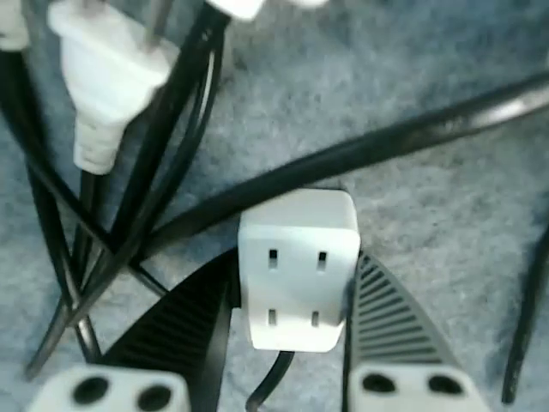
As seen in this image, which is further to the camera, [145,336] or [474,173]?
[474,173]

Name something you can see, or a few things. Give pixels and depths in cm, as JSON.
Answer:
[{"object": "white outlet socket", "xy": [296, 267], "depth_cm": 11.8}, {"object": "loose white two-prong plug", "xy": [104, 77], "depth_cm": 10.1}]

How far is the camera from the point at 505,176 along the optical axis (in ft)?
0.43

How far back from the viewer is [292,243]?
0.11 meters

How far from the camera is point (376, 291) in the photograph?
0.349 feet

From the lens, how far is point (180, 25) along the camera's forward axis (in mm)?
109

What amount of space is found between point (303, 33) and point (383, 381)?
9.0 cm

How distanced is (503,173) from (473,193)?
11mm

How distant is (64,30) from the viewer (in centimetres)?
9.6

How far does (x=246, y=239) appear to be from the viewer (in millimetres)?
112

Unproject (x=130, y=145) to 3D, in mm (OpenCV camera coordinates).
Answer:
(-48, -20, 130)

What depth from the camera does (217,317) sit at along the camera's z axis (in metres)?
0.10

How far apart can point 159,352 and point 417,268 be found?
0.341 feet

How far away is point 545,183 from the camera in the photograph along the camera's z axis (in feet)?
0.44

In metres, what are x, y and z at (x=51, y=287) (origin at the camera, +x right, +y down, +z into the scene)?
(-0.094, 0.034, 0.165)

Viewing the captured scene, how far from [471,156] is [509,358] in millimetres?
108

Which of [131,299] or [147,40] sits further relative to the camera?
[131,299]
